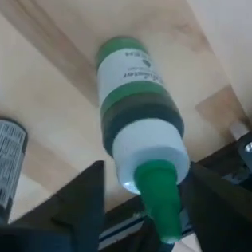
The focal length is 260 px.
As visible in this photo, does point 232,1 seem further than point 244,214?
Yes

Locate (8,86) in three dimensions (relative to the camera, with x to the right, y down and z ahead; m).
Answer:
(-0.077, -0.026, 0.166)

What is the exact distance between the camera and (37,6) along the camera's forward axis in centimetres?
14.1

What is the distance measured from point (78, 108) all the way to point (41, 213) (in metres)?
0.126

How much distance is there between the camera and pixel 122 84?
11.1 cm

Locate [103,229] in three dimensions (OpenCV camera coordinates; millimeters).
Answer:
(-23, 102, 255)

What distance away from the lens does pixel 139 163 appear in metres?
0.089

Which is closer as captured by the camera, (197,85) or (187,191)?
(187,191)

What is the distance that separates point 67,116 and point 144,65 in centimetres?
8.3

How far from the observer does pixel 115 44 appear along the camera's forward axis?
0.150 m

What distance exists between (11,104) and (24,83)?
20 millimetres

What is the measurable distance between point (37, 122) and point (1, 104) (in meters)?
0.026

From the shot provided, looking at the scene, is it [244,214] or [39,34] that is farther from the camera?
[39,34]

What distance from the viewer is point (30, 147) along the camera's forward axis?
0.199 m

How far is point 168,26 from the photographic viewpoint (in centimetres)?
15.7

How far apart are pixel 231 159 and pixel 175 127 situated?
5.42 inches

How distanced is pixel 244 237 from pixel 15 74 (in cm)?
15.3

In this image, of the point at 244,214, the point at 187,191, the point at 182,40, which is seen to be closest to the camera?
the point at 244,214

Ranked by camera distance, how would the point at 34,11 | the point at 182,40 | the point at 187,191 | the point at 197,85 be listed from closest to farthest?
the point at 187,191 → the point at 34,11 → the point at 182,40 → the point at 197,85

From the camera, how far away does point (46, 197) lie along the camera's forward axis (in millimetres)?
236

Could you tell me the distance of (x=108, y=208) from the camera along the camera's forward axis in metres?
0.257

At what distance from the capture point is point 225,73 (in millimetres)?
181

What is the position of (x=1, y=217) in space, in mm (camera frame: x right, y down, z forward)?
(-65, 47, 131)
